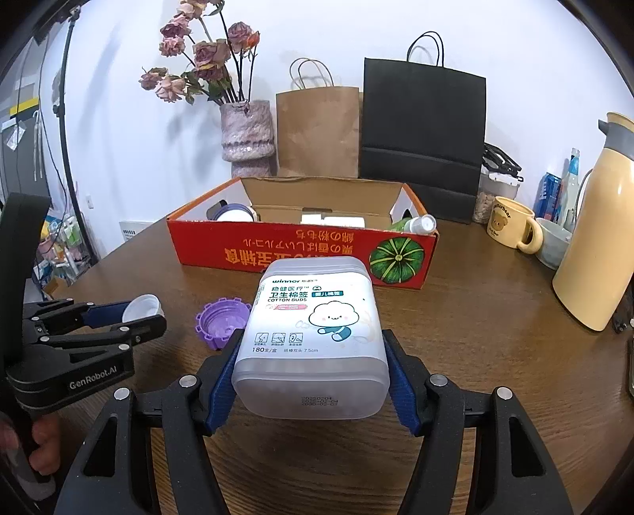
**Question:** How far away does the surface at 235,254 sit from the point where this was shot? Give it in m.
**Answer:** approx. 0.280 metres

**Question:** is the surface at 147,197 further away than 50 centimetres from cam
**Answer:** yes

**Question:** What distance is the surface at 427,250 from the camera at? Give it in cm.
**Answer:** approx. 23.1 centimetres

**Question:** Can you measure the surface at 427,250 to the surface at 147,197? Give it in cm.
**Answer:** approx. 104.0 centimetres

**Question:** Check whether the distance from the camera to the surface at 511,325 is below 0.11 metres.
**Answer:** no

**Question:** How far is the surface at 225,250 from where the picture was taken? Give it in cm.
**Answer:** approx. 27.9 centimetres

